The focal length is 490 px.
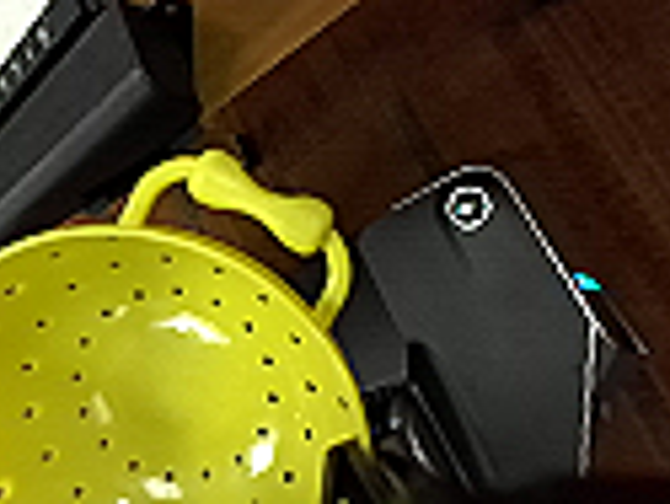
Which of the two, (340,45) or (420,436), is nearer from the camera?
(420,436)

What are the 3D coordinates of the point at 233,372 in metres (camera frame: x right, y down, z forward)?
(-0.039, 0.046, 0.183)

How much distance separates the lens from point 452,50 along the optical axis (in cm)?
90.6

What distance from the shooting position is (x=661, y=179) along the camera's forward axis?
0.793 meters

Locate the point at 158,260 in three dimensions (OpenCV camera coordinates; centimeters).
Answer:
(-6.3, 0.3, 16.8)

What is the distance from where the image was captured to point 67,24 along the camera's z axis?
239 mm

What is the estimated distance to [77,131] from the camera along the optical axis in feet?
0.862

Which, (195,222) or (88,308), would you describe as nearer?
(88,308)

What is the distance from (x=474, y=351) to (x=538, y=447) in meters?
0.136

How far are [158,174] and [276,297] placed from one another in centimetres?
6.2

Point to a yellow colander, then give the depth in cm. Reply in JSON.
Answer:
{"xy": [115, 383], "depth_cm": 17.9}

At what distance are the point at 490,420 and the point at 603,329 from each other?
17.9cm

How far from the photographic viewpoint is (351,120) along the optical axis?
1013 millimetres

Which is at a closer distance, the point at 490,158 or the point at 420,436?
the point at 420,436

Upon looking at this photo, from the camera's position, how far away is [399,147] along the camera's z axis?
97.1 centimetres

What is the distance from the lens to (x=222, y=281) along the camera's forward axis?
0.564 ft

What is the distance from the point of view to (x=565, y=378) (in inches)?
23.47

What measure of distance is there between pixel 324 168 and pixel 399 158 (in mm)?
169
